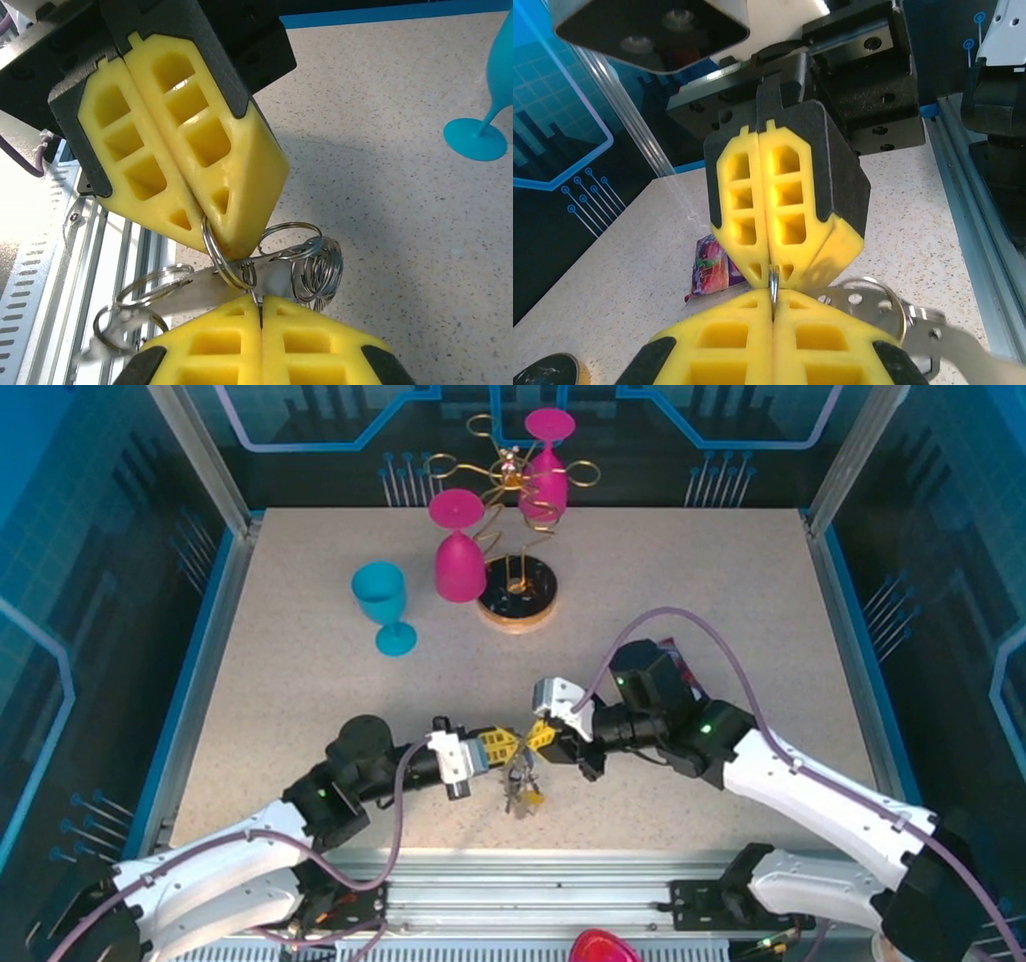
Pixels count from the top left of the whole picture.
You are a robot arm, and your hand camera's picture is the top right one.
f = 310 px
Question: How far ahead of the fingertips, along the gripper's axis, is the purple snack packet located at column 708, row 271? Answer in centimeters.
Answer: Roughly 25.3 cm ahead of the tips.

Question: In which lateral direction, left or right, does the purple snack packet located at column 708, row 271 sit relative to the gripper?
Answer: Confirmed: left.

